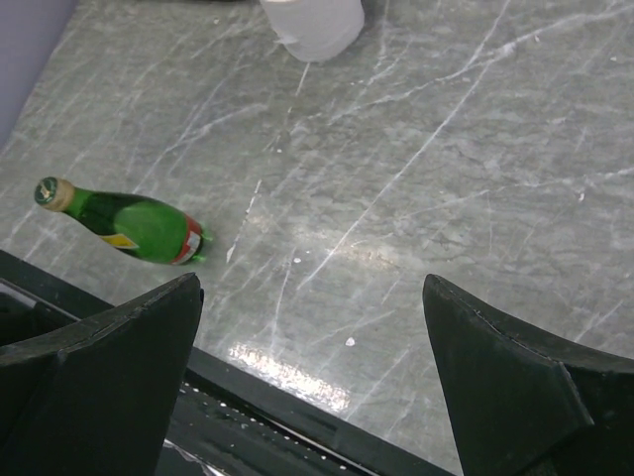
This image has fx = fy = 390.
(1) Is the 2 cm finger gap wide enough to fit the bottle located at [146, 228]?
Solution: Nope
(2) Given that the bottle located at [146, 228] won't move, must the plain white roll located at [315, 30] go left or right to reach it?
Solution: Left
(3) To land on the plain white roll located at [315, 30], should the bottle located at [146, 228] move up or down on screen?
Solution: Up
